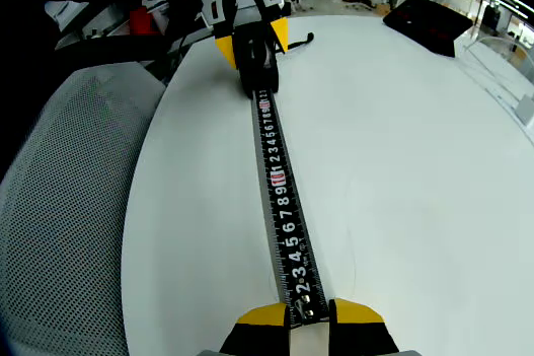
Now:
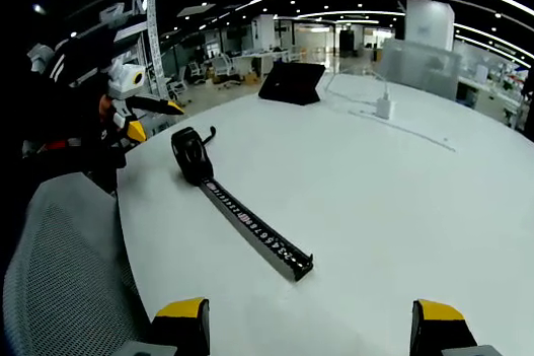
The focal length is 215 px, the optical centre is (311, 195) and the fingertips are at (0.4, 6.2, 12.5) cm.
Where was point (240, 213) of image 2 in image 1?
[275, 155]
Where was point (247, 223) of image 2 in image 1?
[272, 173]
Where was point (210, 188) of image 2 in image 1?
[261, 107]
